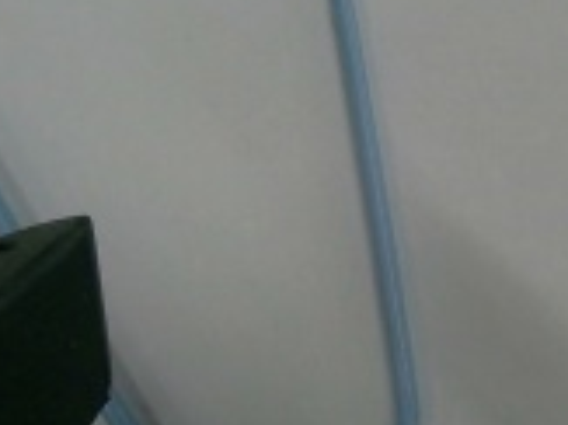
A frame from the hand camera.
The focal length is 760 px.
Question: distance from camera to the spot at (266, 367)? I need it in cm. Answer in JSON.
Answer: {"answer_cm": 16.0}

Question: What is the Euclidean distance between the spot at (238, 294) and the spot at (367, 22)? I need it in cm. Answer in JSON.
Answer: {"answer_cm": 6.7}

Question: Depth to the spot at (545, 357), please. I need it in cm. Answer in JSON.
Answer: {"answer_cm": 15.3}

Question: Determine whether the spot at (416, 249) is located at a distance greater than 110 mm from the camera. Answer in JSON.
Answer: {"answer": true}

